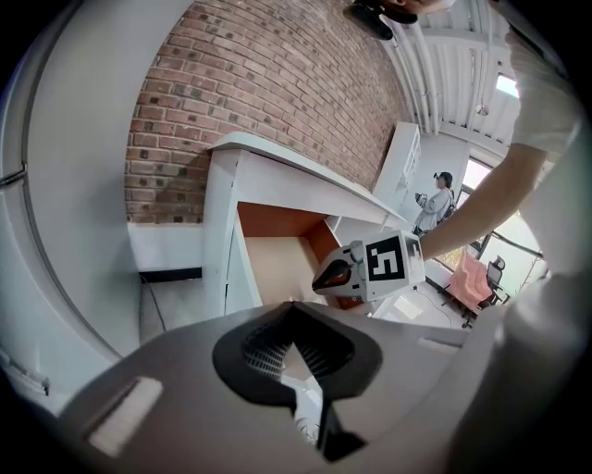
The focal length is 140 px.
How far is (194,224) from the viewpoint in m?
0.65

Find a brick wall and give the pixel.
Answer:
[260,103]

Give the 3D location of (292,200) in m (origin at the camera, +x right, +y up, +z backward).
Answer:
(-0.003, 0.073, -0.278)

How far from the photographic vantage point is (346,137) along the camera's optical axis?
0.98 m

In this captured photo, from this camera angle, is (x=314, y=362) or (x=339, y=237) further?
(x=339, y=237)

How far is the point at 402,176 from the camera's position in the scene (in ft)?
4.71

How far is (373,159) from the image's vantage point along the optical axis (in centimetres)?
138.3

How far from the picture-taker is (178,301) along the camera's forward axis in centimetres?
60.0

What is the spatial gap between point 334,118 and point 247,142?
107.7cm

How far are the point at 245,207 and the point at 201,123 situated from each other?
1.808 ft

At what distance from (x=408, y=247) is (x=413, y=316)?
5.378 feet

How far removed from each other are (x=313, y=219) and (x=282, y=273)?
183 millimetres

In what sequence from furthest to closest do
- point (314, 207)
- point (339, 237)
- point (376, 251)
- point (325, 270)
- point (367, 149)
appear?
point (367, 149), point (339, 237), point (314, 207), point (325, 270), point (376, 251)

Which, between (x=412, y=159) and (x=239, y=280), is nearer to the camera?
(x=239, y=280)

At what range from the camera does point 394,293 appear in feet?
0.51

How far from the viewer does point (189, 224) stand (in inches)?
24.90

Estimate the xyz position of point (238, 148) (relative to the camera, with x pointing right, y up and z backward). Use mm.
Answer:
(-85, 134, -185)

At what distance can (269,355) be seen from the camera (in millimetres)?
75

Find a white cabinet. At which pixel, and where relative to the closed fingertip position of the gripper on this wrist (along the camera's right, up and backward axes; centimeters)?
(297,171), offset (-0.2, 17.3, -13.4)
